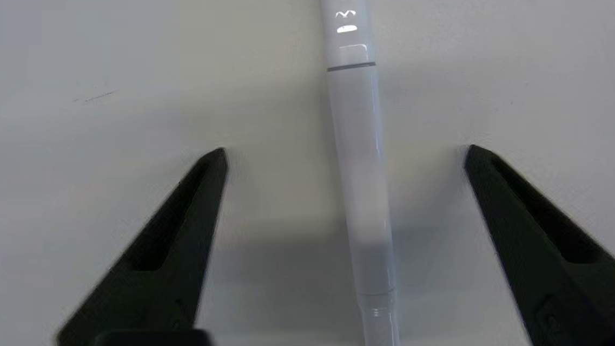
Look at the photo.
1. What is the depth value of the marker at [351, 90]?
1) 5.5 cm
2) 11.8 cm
2) 11.8 cm
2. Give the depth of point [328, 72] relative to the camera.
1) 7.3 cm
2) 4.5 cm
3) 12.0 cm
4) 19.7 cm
3) 12.0 cm
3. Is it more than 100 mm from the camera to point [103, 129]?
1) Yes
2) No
1) Yes
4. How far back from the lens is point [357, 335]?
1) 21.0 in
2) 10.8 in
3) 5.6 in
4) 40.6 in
3) 5.6 in
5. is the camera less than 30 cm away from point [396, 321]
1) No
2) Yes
2) Yes
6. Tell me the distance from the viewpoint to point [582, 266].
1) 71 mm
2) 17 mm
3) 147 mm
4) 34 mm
1) 71 mm
